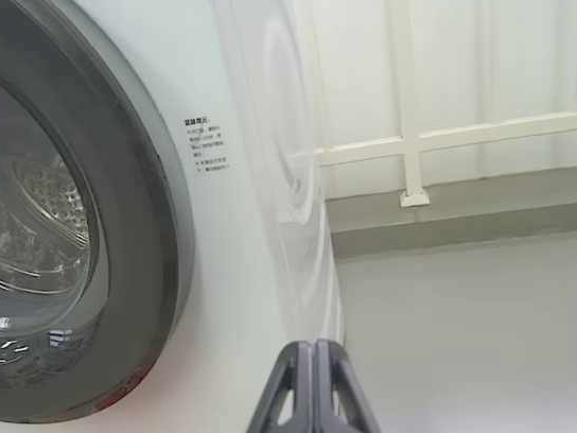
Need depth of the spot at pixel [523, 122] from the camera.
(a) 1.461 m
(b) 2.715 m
a
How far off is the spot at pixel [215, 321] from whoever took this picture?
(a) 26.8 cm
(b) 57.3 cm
b
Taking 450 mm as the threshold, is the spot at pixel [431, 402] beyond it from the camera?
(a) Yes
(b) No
a
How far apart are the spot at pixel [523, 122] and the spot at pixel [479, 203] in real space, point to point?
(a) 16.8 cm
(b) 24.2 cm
b
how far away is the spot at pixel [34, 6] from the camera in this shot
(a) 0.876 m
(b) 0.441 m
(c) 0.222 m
b
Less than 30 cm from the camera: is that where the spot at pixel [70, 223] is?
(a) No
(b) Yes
a
